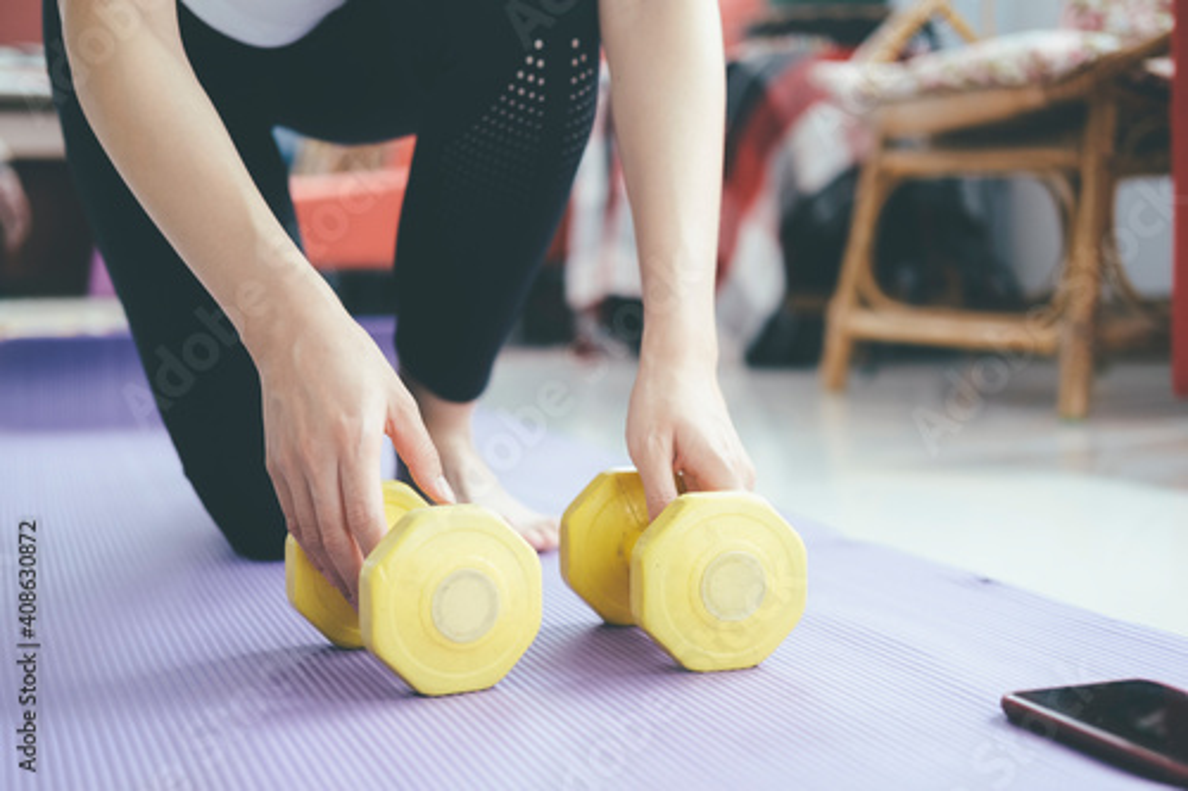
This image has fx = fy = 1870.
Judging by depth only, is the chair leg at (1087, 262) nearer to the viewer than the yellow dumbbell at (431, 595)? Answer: Nope.
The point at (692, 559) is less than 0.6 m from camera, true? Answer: Nope.
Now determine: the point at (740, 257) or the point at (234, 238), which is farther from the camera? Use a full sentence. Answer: In terms of distance to the camera, between the point at (740, 257) and the point at (234, 238) the larger belongs to the point at (740, 257).
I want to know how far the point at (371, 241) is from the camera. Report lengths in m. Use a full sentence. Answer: In camera coordinates, the point at (371, 241) has a depth of 3.16 m.
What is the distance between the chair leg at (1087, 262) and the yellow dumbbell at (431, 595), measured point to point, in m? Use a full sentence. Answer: The chair leg at (1087, 262) and the yellow dumbbell at (431, 595) sit about 1.23 m from each other.
